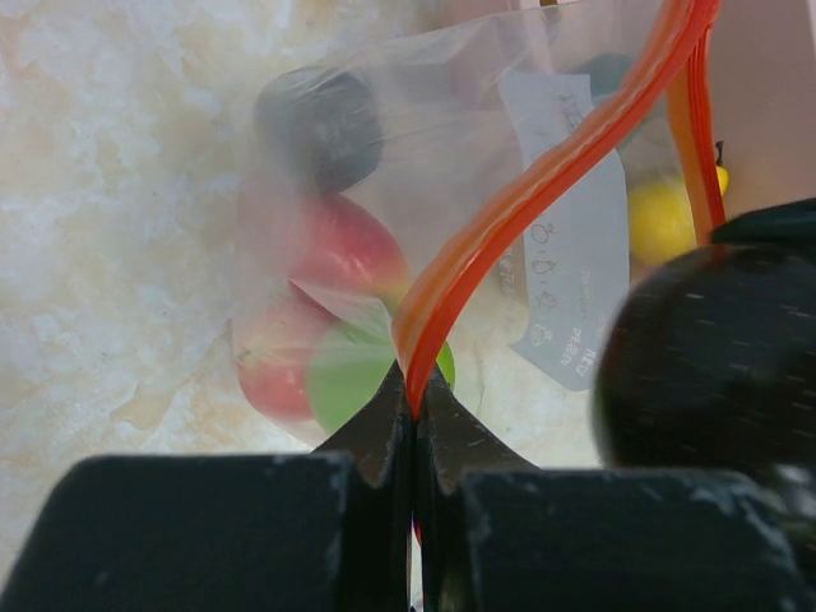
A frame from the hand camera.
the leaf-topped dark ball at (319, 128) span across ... 86 mm
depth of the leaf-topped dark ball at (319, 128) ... 361 mm
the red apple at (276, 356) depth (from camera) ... 343 mm
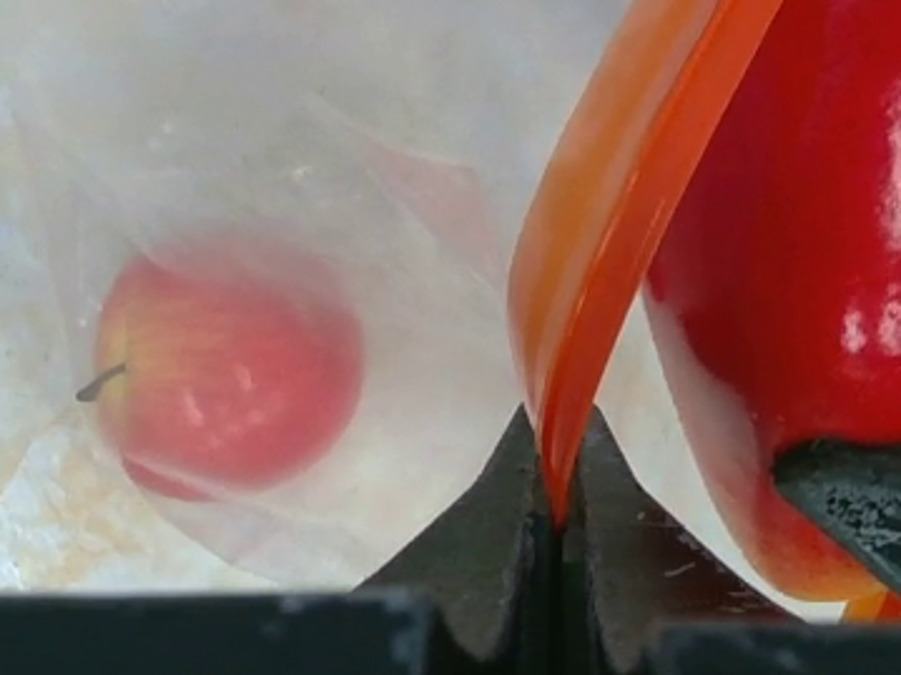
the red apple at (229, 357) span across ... 88 mm
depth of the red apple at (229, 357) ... 322 mm
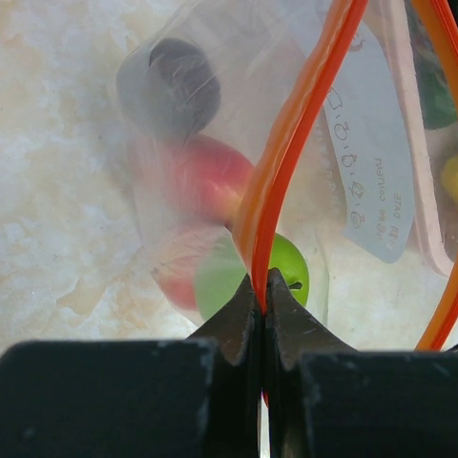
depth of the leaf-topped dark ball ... 344 mm
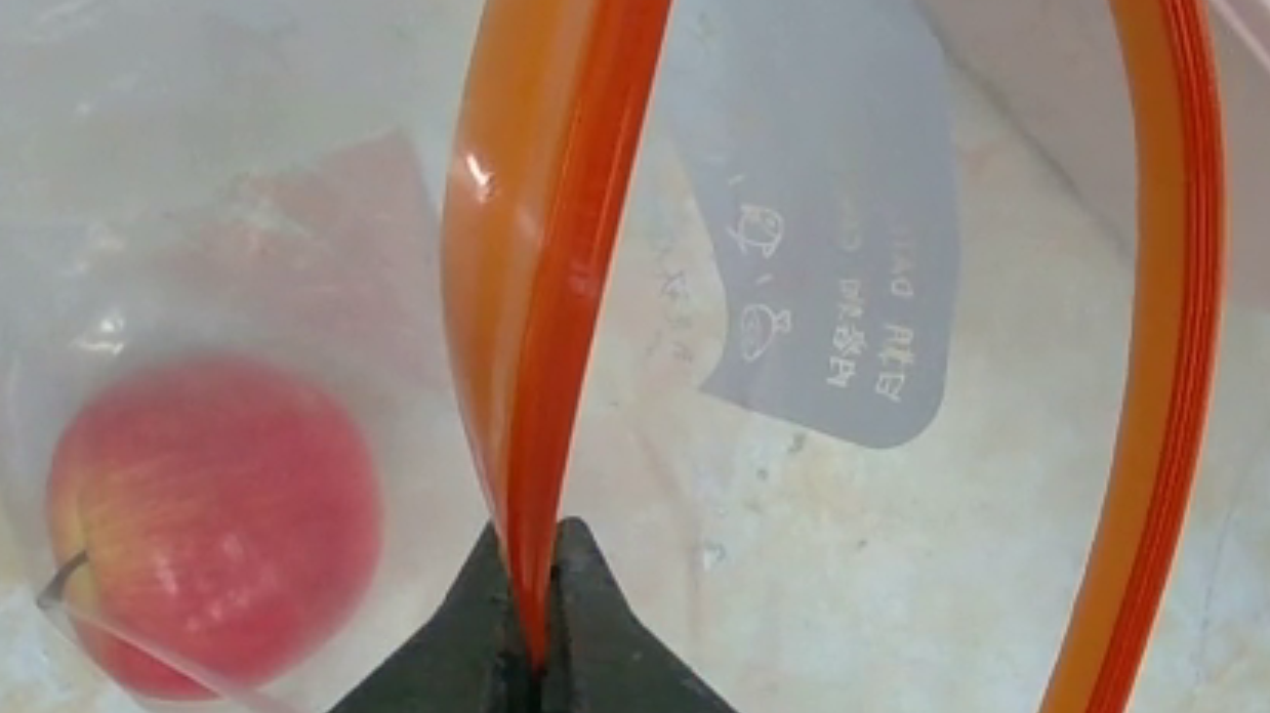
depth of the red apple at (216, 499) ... 329 mm
